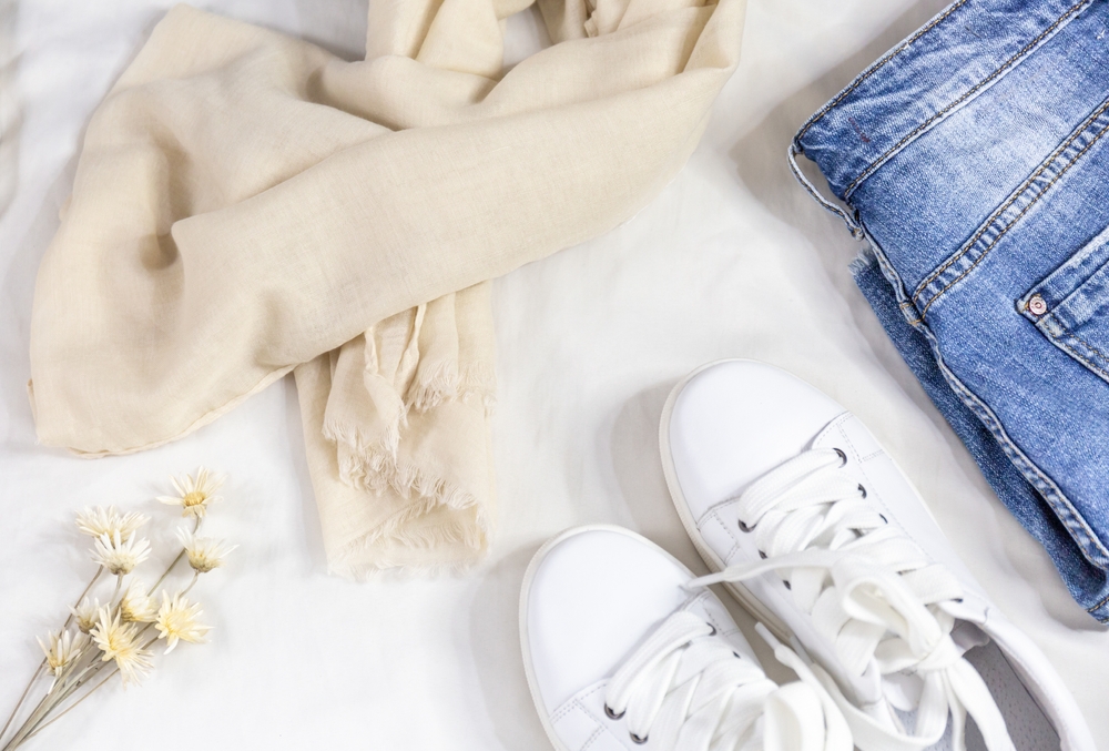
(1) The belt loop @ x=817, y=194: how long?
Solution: 5.3 cm
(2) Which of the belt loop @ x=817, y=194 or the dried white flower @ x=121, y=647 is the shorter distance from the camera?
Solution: the dried white flower
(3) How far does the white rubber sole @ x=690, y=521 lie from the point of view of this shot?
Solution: 46.8 cm
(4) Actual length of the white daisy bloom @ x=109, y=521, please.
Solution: 3.2 cm
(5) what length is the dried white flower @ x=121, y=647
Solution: 3.3 cm
